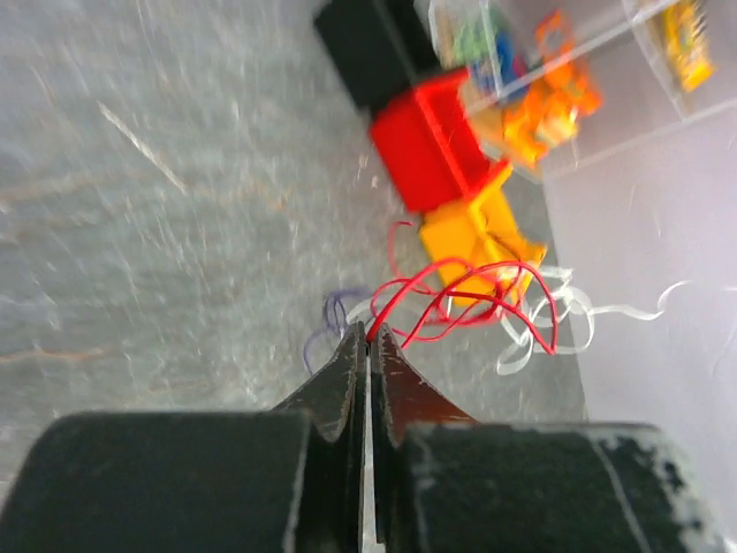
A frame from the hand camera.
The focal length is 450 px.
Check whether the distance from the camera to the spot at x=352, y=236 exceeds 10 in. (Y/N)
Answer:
Y.
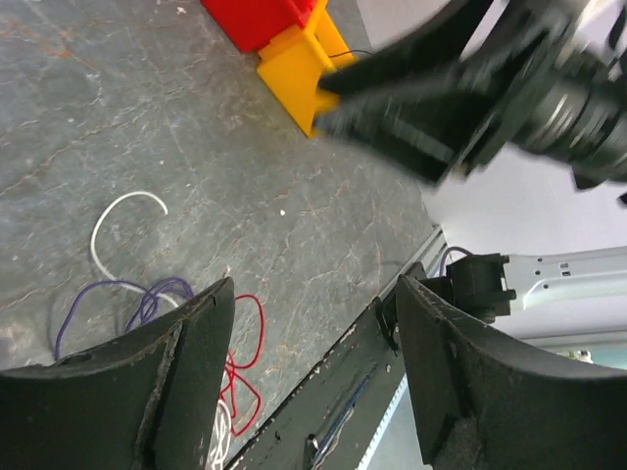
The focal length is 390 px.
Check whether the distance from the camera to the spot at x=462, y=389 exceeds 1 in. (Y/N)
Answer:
Y.
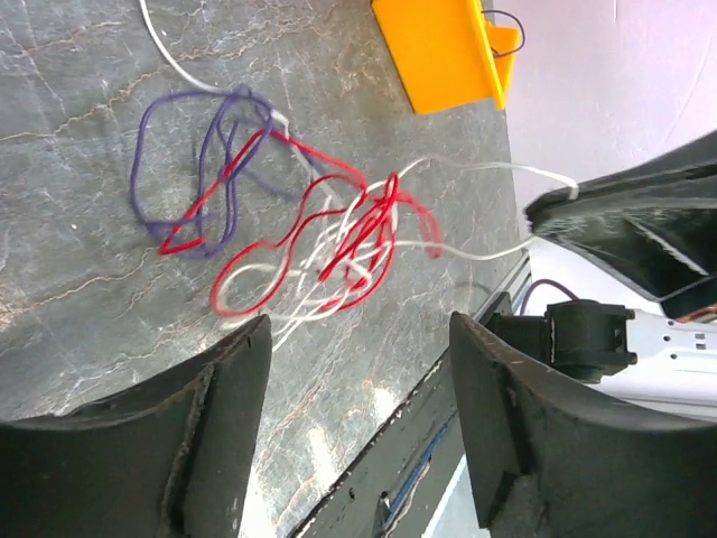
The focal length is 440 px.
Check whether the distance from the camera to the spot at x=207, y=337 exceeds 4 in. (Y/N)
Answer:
Y.
